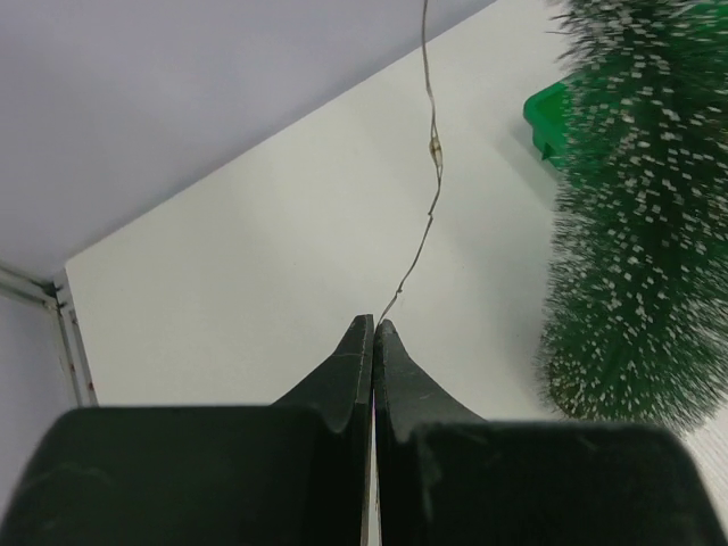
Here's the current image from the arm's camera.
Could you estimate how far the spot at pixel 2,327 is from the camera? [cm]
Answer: Estimated at 54.6 centimeters.
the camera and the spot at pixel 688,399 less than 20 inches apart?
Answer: Yes
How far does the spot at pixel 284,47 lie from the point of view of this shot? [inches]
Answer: Close to 21.8 inches.
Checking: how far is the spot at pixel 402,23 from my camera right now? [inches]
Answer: I'd estimate 24.0 inches.
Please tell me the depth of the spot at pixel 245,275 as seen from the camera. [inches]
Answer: The spot at pixel 245,275 sits about 21.6 inches away.
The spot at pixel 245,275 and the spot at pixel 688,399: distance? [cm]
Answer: Looks like 45.4 centimeters.
